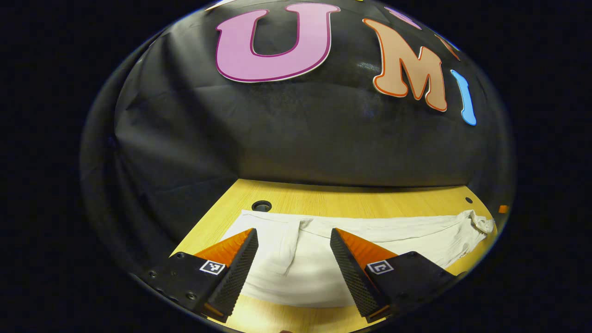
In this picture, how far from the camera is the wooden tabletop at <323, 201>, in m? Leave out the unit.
0.401
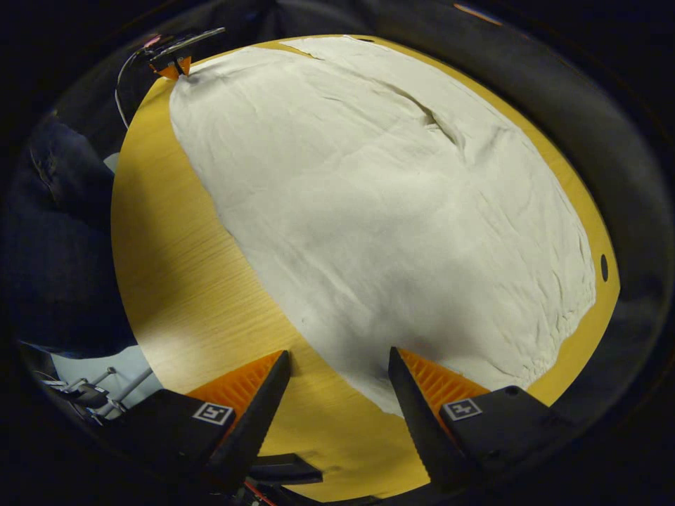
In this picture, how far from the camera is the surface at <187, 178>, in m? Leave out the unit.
0.159
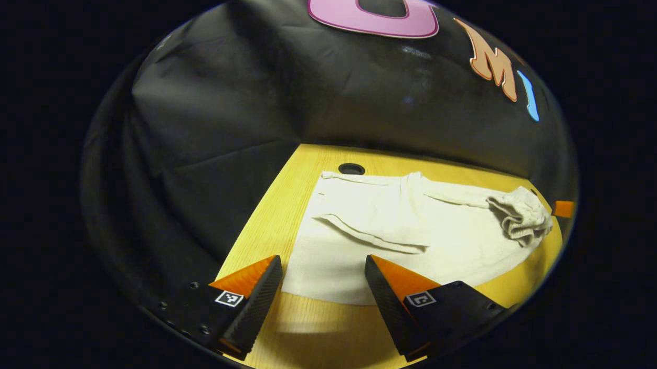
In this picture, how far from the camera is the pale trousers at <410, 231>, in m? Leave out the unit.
0.200
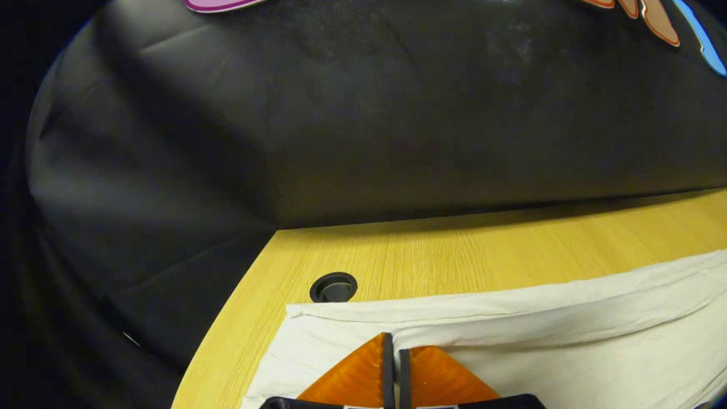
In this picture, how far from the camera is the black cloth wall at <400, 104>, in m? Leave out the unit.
0.237
